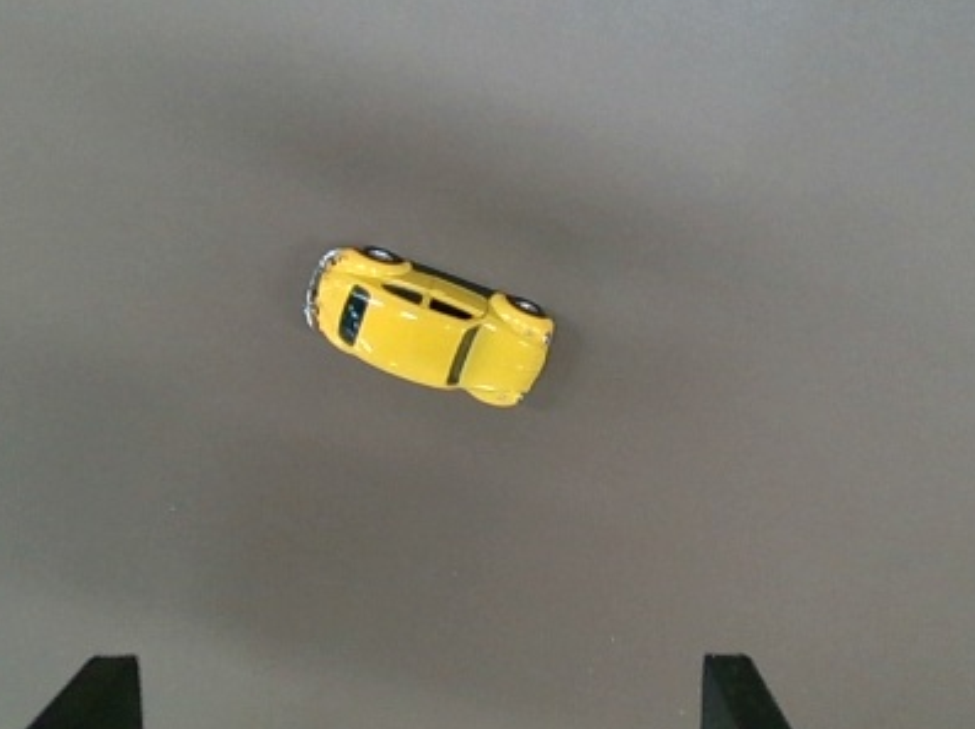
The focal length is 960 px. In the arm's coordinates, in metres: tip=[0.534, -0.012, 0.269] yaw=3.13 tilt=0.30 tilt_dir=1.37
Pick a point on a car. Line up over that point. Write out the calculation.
Car: pixel (408, 317)
Going straight down, the gripper lands at: (495, 221)
Error right in the picture ≈ -0.035 m
Error up in the picture ≈ -0.031 m
Picture right, in the arm's axes = (cos(yaw), sin(yaw)) = (cos(3.13), sin(3.13)) = (-1.000, 0.012)
Picture up, in the arm's axes = (-sin(yaw), cos(yaw)) = (-0.012, -1.000)
Move = error right × picture right + error up × picture up = -0.035 × (-1.000, 0.012) + (-0.031) × (-0.012, -1.000) = (0.035, 0.031) m
Target = tip + move = (0.534, -0.012) + (0.035, 0.031) = (0.569, 0.019) m
Length of the move = √(0.035² + 0.031²) = 0.047 m
Lined up before the move (within 0.02 m)? 0.047 ≥ 0.02, so no
